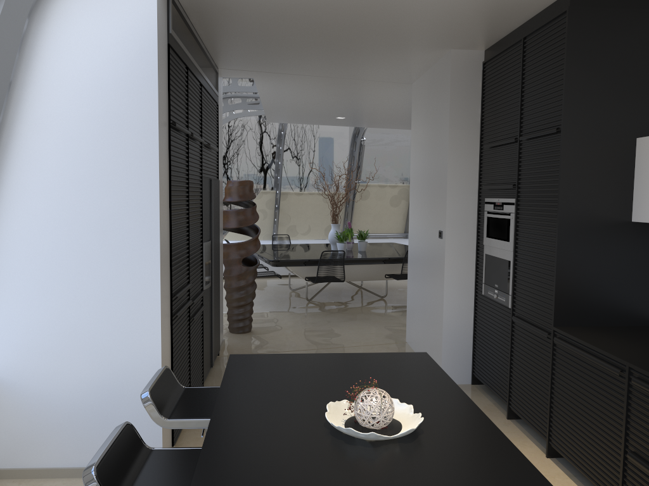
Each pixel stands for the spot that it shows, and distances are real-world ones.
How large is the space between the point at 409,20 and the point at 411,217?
2.63 meters

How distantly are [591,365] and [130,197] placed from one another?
108 inches

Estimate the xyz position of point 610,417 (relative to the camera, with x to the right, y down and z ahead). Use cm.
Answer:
(149, 91, 293)

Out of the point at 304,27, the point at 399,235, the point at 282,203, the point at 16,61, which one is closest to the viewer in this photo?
the point at 16,61

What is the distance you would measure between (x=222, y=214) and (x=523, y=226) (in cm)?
328

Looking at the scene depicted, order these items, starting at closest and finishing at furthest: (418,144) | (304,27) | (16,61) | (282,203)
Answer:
(16,61)
(304,27)
(418,144)
(282,203)

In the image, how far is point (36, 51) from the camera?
10.1ft

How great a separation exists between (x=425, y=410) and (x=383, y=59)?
3.79 m

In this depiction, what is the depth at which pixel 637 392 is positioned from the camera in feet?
8.86

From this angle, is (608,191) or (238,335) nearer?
(608,191)

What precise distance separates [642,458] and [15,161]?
3.58 m

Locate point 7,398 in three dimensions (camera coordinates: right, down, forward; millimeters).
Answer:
(-1815, 892, 3223)

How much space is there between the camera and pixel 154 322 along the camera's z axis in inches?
127

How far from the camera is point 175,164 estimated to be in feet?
11.7

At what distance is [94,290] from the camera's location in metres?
3.20

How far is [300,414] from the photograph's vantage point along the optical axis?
6.74 feet

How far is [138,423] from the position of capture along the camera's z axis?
10.8ft

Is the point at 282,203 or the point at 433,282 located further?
the point at 282,203

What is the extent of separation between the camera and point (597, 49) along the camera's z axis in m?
3.39

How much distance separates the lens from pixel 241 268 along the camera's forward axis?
6.56m

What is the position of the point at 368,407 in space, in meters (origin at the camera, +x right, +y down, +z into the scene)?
(0.16, 0.61, 2.10)

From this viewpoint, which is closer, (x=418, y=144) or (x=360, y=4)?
(x=360, y=4)

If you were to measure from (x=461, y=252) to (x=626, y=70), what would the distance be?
6.45ft
